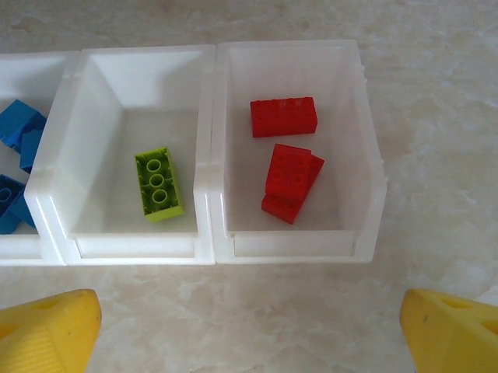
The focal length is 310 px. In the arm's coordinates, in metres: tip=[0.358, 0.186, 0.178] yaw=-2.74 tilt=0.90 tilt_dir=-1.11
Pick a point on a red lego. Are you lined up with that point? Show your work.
Red lego: at (284, 116)
Going straight down, the gripper lands at: (264, 323)
Gap right in the image ~ 0.025 m
Gap up in the image ~ 0.184 m
Image right, in the arm's axes = (cos(yaw), sin(yaw)) = (cos(-2.74), sin(-2.74)) = (-0.920, -0.391)
Image up, in the arm's axes = (-sin(yaw), cos(yaw)) = (0.391, -0.920)
Move = gap right * image right + gap up * image up = 0.025 * (-0.920, -0.391) + 0.184 * (0.391, -0.920) = (0.049, -0.179) m
Goal = tip + move = (0.358, 0.186) + (0.049, -0.179) = (0.407, 0.007) m
Distance to move = sqrt(0.049**2 + (-0.179)**2) = 0.186 m
Lined up (within 0.02 m)? 0.186 >= 0.02, so no
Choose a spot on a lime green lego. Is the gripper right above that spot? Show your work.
Lime green lego: at (158, 180)
Going straight down, the gripper lands at: (264, 323)
Gap right in the image ~ -0.093 m
Gap up in the image ~ 0.121 m
Image right, in the arm's axes = (cos(yaw), sin(yaw)) = (cos(-2.74), sin(-2.74)) = (-0.920, -0.391)
Image up, in the arm's axes = (-sin(yaw), cos(yaw)) = (0.391, -0.920)
Move = gap right * image right + gap up * image up = -0.093 * (-0.920, -0.391) + 0.121 * (0.391, -0.920) = (0.133, -0.075) m
Goal = tip + move = (0.358, 0.186) + (0.133, -0.075) = (0.491, 0.111) m
Distance to move = sqrt(0.133**2 + (-0.075)**2) = 0.153 m
Lined up (within 0.02 m)? 0.153 >= 0.02, so no
